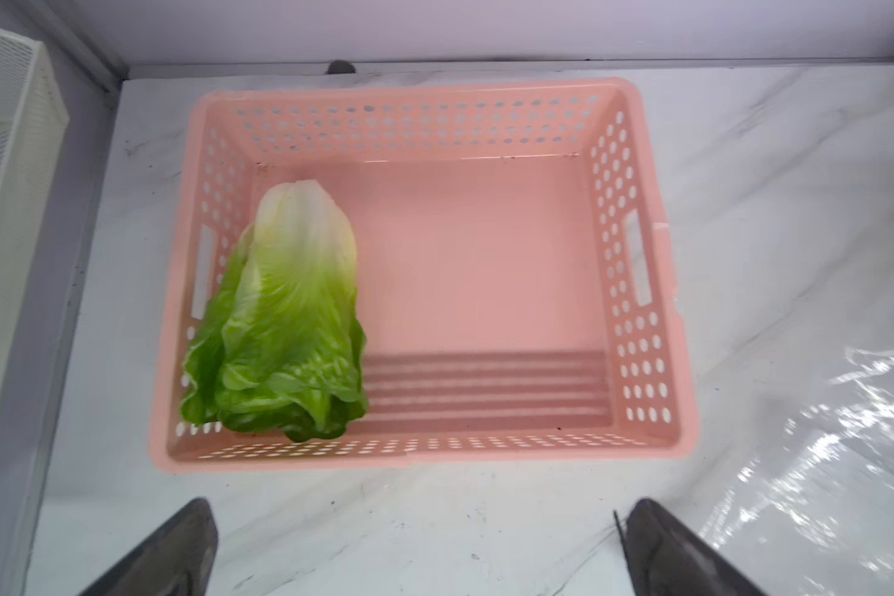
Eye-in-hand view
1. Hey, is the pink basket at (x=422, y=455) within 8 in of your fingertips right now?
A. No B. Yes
B.
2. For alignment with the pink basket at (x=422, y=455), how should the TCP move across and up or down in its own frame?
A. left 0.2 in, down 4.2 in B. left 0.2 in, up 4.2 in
A.
